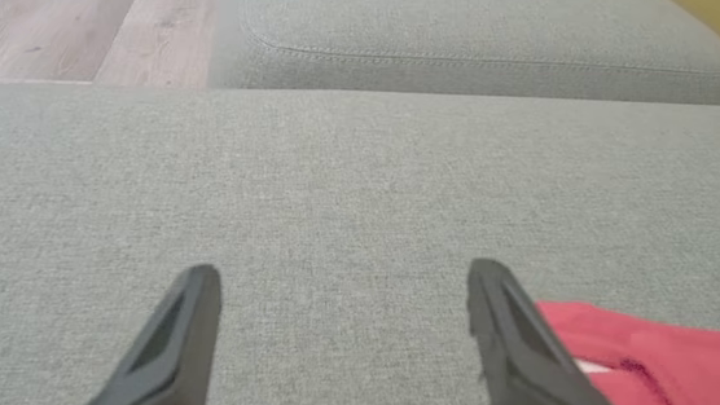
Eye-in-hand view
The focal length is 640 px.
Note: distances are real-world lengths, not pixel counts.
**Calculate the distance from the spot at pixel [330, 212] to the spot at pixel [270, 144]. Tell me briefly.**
About 7.6 cm apart.

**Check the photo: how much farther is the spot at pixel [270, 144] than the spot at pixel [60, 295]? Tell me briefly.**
by 11.1 cm

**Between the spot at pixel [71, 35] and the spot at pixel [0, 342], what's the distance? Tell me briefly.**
roughly 132.3 cm

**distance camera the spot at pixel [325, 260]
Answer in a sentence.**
It's roughly 26.1 cm from the lens.

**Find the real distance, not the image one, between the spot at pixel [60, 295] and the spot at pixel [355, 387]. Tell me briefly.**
Estimated: 11.8 cm.

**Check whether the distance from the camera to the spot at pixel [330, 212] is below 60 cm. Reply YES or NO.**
YES

